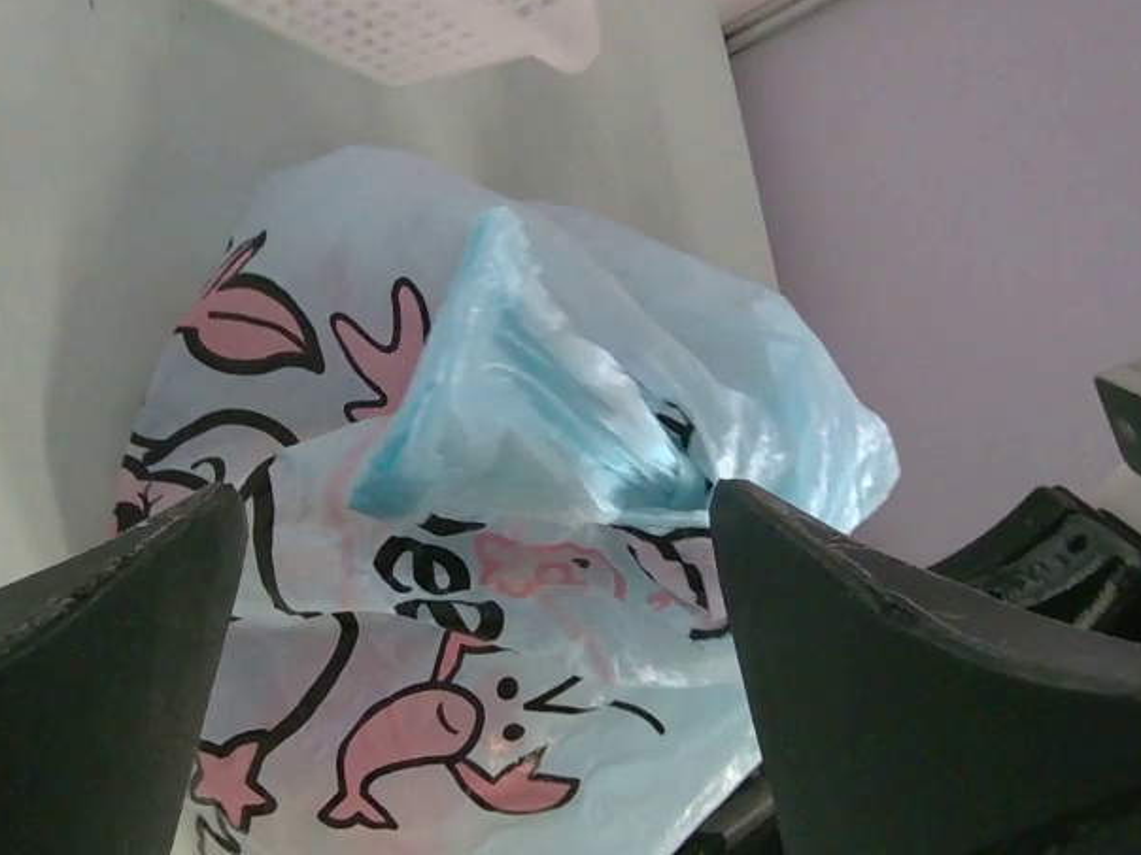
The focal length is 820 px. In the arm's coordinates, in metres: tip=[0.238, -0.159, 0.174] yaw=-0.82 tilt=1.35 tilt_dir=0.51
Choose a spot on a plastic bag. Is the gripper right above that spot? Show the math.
Plastic bag: pixel (480, 695)
Where the gripper would land: (310, 546)
Gap right in the image ~ 0.047 m
Gap up in the image ~ -0.032 m
Image right, in the arm's axes = (cos(yaw), sin(yaw)) = (cos(-0.82), sin(-0.82)) = (0.682, -0.731)
Image up, in the arm's axes = (-sin(yaw), cos(yaw)) = (0.731, 0.682)
Move = gap right * image right + gap up * image up = 0.047 * (0.682, -0.731) + (-0.032) * (0.731, 0.682) = (0.009, -0.056) m
Target = tip + move = (0.238, -0.159) + (0.009, -0.056) = (0.247, -0.215) m
Length of the move = sqrt(0.009**2 + (-0.056)**2) = 0.057 m
Lined up (within 0.02 m)? 0.057 >= 0.02, so no
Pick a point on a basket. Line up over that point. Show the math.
Basket: pixel (408, 14)
Where the gripper would land: (310, 546)
Gap right in the image ~ 0.060 m
Gap up in the image ~ 0.236 m
Image right, in the arm's axes = (cos(yaw), sin(yaw)) = (cos(-0.82), sin(-0.82)) = (0.682, -0.731)
Image up, in the arm's axes = (-sin(yaw), cos(yaw)) = (0.731, 0.682)
Move = gap right * image right + gap up * image up = 0.060 * (0.682, -0.731) + 0.236 * (0.731, 0.682) = (0.213, 0.117) m
Target = tip + move = (0.238, -0.159) + (0.213, 0.117) = (0.451, -0.042) m
Length of the move = sqrt(0.213**2 + 0.117**2) = 0.243 m
Lined up before the move (within 0.02 m)? 0.243 >= 0.02, so no
